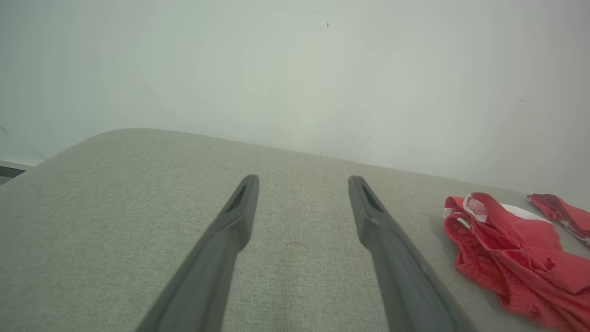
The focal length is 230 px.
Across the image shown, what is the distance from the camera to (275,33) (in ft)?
1.627

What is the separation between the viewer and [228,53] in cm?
51.1

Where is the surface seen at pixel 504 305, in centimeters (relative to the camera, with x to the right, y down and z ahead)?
(20.4, 14.2, 20.5)

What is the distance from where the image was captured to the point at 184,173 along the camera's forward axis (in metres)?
0.307

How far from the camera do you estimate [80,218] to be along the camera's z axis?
218mm

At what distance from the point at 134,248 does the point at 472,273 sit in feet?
1.097

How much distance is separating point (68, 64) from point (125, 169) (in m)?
0.450

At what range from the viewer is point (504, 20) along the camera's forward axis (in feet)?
1.620

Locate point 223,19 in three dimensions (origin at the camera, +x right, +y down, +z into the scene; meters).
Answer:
(-0.152, -0.306, 0.481)

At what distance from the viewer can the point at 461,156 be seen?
2.105 feet

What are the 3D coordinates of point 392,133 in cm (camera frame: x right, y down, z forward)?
(26.8, -7.1, 60.7)

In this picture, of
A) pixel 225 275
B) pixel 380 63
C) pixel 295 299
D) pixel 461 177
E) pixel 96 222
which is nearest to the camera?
pixel 225 275

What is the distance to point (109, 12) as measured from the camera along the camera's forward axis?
1.535 feet

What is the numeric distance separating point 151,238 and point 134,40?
0.500 meters

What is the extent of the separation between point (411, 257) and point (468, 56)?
662 mm

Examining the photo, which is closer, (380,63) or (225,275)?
(225,275)

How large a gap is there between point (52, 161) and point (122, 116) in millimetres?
310

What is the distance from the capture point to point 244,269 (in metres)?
0.200

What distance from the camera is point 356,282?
207 millimetres

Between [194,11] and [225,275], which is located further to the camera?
[194,11]

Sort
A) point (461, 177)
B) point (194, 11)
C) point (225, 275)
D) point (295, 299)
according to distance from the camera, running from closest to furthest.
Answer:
point (225, 275) < point (295, 299) < point (194, 11) < point (461, 177)

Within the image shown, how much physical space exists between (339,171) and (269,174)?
0.421 ft

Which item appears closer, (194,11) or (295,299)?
(295,299)
